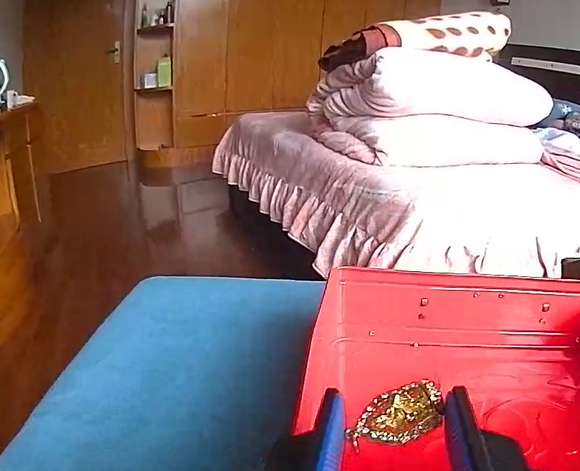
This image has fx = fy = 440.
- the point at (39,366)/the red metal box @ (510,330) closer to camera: the red metal box @ (510,330)
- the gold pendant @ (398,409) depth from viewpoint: 116 mm
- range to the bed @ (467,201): 941 mm
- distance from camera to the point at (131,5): 3127 mm
